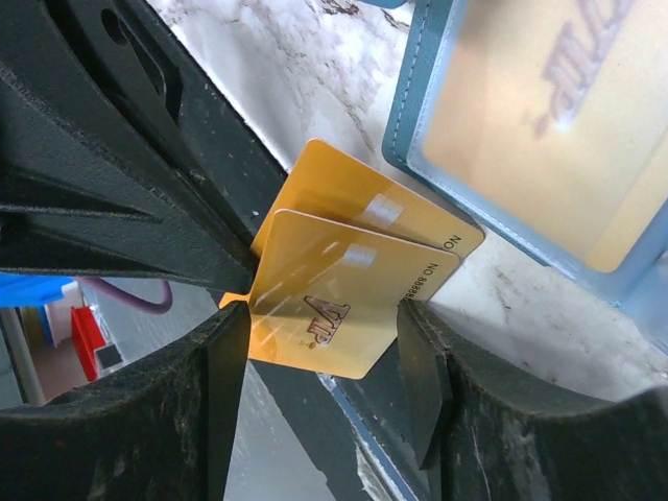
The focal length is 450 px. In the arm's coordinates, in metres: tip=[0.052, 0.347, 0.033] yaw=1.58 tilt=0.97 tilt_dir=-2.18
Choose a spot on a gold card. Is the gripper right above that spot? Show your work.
Gold card: pixel (592, 88)
Where the gripper would land: (325, 309)
Gap right in the image ≈ 0.067 m
Gap up in the image ≈ 0.069 m
Image right, in the arm's axes = (cos(yaw), sin(yaw)) = (cos(1.58), sin(1.58)) = (-0.009, 1.000)
Image up, in the arm's axes = (-sin(yaw), cos(yaw)) = (-1.000, -0.009)
Move = gap right · image right + gap up · image up = 0.067 · (-0.009, 1.000) + 0.069 · (-1.000, -0.009) = (-0.070, 0.066) m
New position = tip + move = (0.052, 0.347) + (-0.070, 0.066) = (-0.018, 0.413) m
Distance to move = √((-0.070)² + 0.066²) = 0.096 m
Lined up (within 0.02 m)? 0.096 ≥ 0.02, so no
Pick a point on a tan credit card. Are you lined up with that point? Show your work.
Tan credit card: pixel (337, 273)
Where the gripper would land: (325, 309)
Gap right in the image ≈ 0.011 m
Gap up in the image ≈ 0.018 m
Image right, in the arm's axes = (cos(yaw), sin(yaw)) = (cos(1.58), sin(1.58)) = (-0.009, 1.000)
Image up, in the arm's axes = (-sin(yaw), cos(yaw)) = (-1.000, -0.009)
Move = gap right · image right + gap up · image up = 0.011 · (-0.009, 1.000) + 0.018 · (-1.000, -0.009) = (-0.018, 0.011) m
New position = tip + move = (0.052, 0.347) + (-0.018, 0.011) = (0.034, 0.358) m
Distance to move = √((-0.018)² + 0.011²) = 0.021 m
Lined up (within 0.02 m)? 0.021 ≥ 0.02, so no
